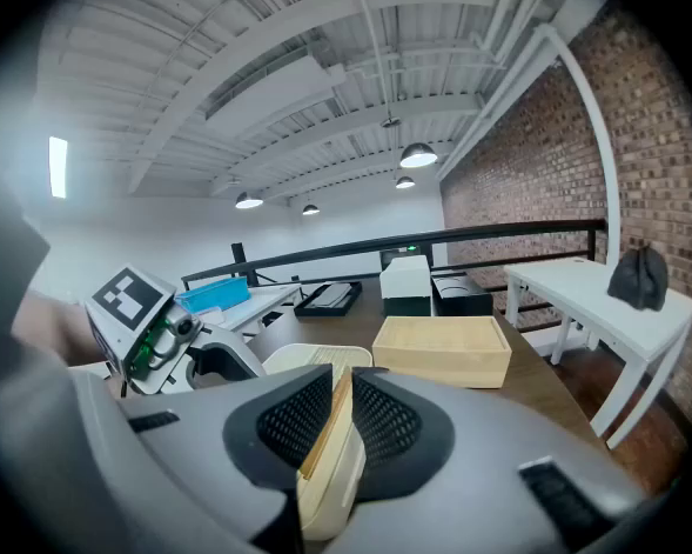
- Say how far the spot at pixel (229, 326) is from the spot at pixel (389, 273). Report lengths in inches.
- 28.2 in
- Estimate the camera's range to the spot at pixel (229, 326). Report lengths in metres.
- 0.697 m
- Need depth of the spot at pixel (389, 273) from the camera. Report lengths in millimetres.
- 500 mm
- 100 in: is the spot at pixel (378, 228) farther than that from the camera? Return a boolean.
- True
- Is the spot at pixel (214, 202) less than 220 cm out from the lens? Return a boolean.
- False
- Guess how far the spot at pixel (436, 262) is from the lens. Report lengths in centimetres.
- 570.7 cm
